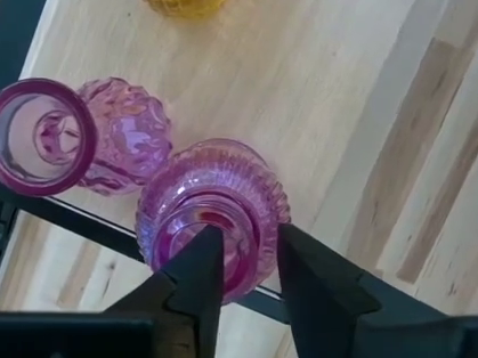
**Question:** quick check: the pink vase seen at (73, 151) left or right of the tool tip
**Answer:** left

**Question:** How much reach is still needed along the approach axis to get level with the pink vase seen at (73, 151)? Report lengths in cm.
**Answer:** approx. 2.0 centimeters

**Question:** Homework: in the wrist camera image, how far above or below the gripper axis is the pink vase seen at (73, 151)? Report lengths in cm.
**Answer:** 2.2 centimeters up

